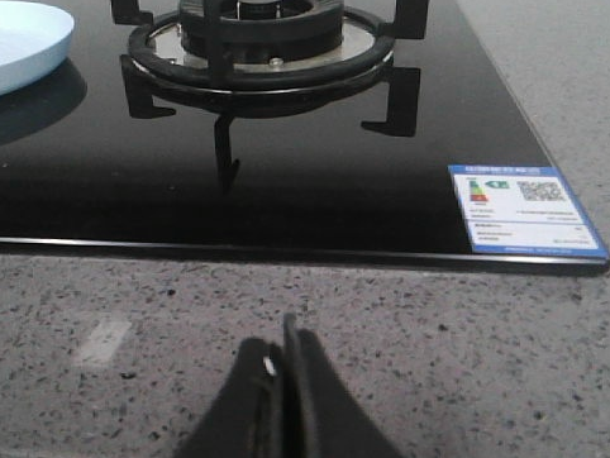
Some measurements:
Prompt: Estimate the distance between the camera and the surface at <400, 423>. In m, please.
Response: 0.175m.

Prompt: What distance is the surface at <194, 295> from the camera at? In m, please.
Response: 0.218m.

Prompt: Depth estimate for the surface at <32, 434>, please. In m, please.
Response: 0.168m.

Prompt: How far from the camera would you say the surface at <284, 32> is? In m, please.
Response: 0.373m.

